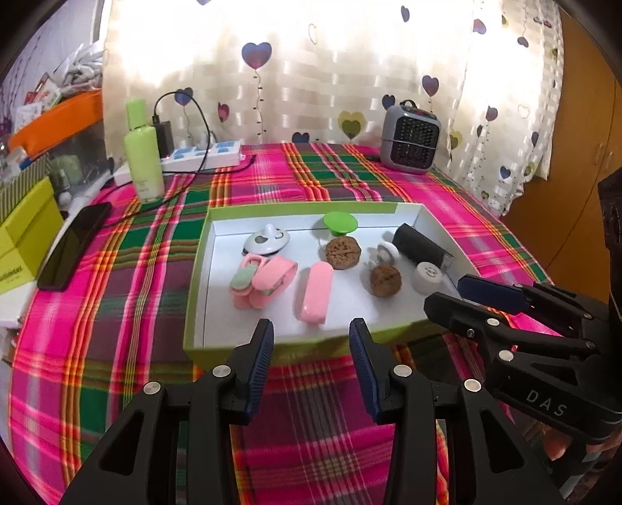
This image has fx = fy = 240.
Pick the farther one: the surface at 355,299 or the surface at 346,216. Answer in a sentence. Measured from the camera, the farther of the surface at 355,299 and the surface at 346,216 is the surface at 346,216.
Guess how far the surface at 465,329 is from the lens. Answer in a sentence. The z-distance from the camera to the surface at 465,329 is 101 millimeters.
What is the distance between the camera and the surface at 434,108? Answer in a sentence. The surface at 434,108 has a depth from the camera of 495 millimeters.
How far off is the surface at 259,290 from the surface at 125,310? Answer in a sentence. The Euclidean distance from the surface at 125,310 to the surface at 259,290 measures 129 millimeters.
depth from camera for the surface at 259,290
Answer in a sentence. The estimated depth of the surface at 259,290 from the camera is 165 millimeters.
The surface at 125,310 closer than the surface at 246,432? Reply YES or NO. NO
